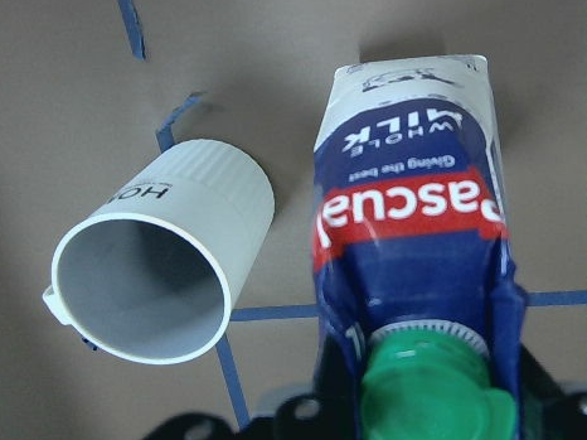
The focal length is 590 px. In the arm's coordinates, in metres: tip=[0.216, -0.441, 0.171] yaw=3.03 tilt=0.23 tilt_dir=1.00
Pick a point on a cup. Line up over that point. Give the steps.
Cup: at (149, 272)
Spot straight below the gripper: (430, 146)
Offset right in the image: about -0.156 m
Offset up in the image: about -0.063 m
Image right, in the arm's axes = (cos(yaw), sin(yaw)) = (cos(3.03), sin(3.03)) = (-0.994, 0.111)
Image up, in the arm's axes = (-sin(yaw), cos(yaw)) = (-0.111, -0.994)
Move = offset right * image right + offset up * image up = -0.156 * (-0.994, 0.111) + (-0.063) * (-0.111, -0.994) = (0.162, 0.045) m
Goal = tip + move = (0.216, -0.441) + (0.162, 0.045) = (0.378, -0.396) m
Length of the move = sqrt(0.162^2 + 0.045^2) = 0.168 m
Lined up before moving (within 0.02 m)? 0.168 >= 0.02, so no
